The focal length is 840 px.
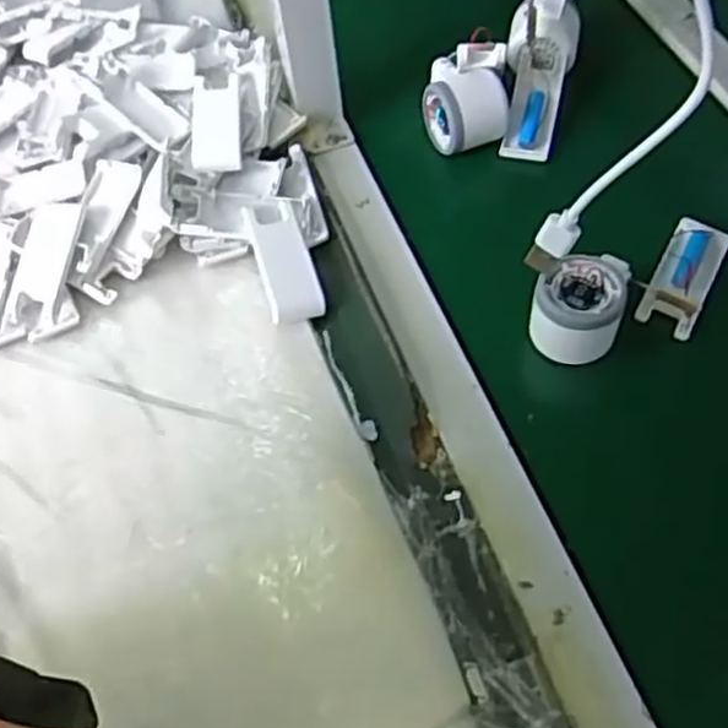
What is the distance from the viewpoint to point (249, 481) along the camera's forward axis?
1.755 feet

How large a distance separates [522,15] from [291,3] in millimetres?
210

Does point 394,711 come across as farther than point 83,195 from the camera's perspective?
No

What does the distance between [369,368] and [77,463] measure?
21.1 centimetres

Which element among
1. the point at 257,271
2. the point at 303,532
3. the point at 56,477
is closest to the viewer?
the point at 303,532

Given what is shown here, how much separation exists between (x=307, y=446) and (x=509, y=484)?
0.437 feet

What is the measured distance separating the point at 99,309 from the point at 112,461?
4.97 inches

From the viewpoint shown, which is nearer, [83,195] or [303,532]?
[303,532]

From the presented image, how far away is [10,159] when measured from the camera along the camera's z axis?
0.678 meters

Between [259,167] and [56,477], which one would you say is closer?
[56,477]

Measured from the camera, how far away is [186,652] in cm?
47.2

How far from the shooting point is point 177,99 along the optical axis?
0.707 meters

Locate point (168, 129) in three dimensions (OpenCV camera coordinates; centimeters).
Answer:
(-15.9, -19.0, 68.6)

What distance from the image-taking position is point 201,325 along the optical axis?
0.619m

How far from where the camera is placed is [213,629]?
18.88 inches

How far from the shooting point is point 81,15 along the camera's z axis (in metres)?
0.798

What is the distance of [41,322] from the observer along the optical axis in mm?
614

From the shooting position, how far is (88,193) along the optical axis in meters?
0.659

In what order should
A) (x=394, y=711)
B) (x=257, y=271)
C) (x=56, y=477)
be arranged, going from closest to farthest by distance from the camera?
(x=394, y=711), (x=56, y=477), (x=257, y=271)

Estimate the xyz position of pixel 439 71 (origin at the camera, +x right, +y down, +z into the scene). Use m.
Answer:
(0.062, -0.240, 0.699)

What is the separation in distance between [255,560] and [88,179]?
34.9 centimetres

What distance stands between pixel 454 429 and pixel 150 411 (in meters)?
0.211

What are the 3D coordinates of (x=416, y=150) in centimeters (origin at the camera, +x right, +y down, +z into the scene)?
(4.4, -18.1, 71.8)
